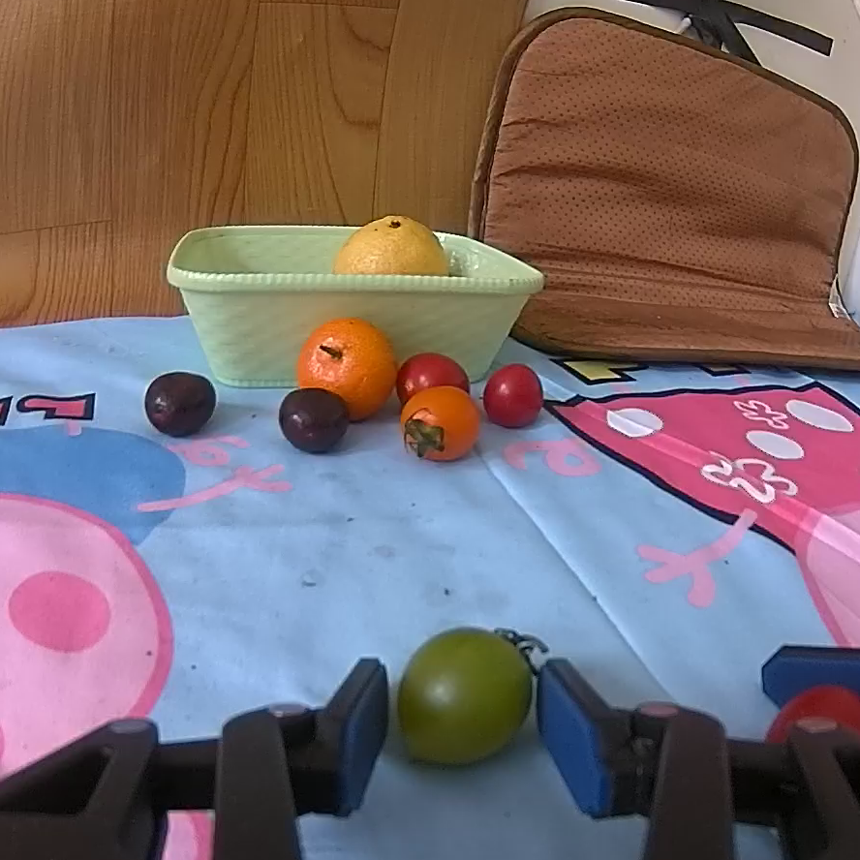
Would a line sliding down from the top of the photo reach the green tomato @ <463, 697> before the yellow citrus fruit @ <392, 249>?
no
Which half of the photo, left or right, would you crop off to get rid of the part of the light green bowl @ <261, 327>?
left
